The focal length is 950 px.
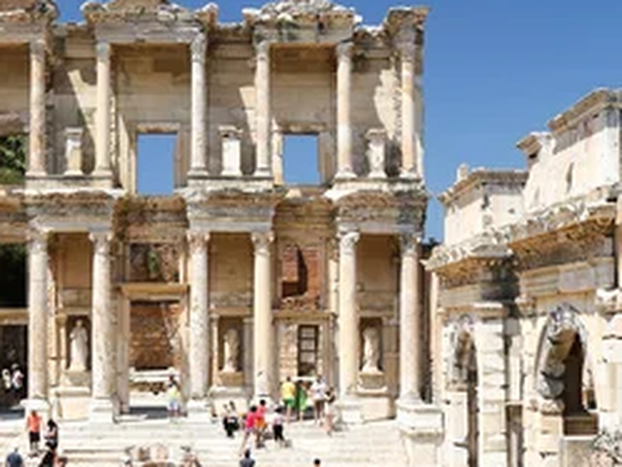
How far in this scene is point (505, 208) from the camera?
16.6 meters

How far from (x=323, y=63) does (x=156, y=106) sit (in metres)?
5.34

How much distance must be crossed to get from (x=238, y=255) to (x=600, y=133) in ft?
59.7

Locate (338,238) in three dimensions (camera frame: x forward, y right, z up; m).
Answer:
(27.69, 0.77, -0.16)

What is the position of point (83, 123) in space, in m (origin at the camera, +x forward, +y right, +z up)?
(29.10, -6.98, 3.35)

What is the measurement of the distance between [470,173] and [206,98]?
1330 cm

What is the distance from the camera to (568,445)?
12430mm

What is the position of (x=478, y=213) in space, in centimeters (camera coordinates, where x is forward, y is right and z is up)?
(1689, 290, 33)

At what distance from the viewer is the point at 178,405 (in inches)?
1044

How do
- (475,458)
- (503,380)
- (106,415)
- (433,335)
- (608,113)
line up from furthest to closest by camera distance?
(433,335) → (106,415) → (475,458) → (503,380) → (608,113)

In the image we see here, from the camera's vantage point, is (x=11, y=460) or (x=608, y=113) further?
(x=11, y=460)

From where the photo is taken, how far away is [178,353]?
32164mm

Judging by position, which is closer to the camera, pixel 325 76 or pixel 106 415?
pixel 106 415

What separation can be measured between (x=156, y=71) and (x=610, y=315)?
2074cm

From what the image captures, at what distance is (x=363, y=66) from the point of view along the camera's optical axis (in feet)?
98.1

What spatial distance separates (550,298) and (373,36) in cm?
1745

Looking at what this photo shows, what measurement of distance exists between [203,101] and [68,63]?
4.82 m

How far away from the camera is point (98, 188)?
26.6m

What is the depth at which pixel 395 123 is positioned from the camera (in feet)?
96.5

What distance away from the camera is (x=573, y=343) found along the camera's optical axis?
14184 mm

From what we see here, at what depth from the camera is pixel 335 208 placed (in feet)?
91.3

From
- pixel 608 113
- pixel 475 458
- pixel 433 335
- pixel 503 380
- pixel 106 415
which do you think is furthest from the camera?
pixel 433 335

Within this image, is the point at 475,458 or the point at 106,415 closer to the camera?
the point at 475,458
